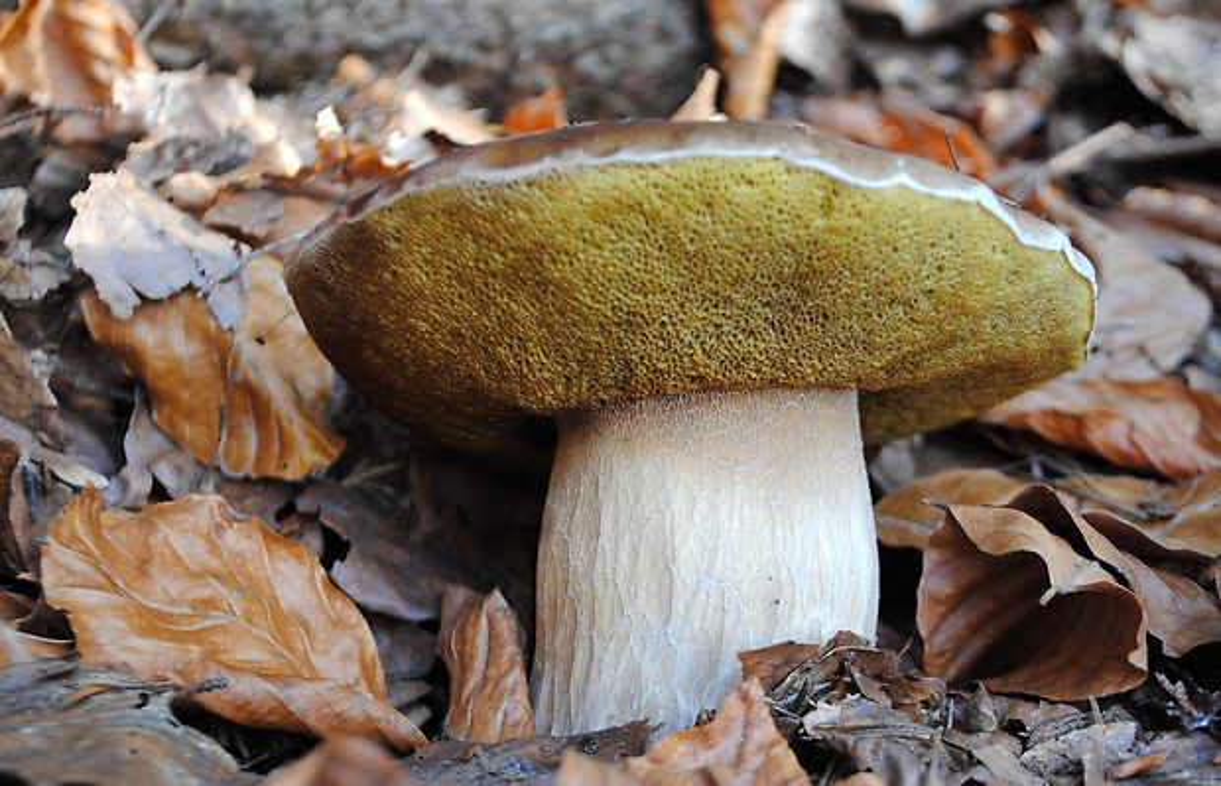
The camera's distance to the decaying leaf at pixel (221, 615) comes out to 22.6 cm.
The camera sees the mushroom stem at pixel (698, 550) at a depth of 23.8 cm.
The depth of the mushroom at pixel (688, 369) is 23.2 cm.
Seen from the camera, point (402, 219) lies at a depth of 19.9 cm.
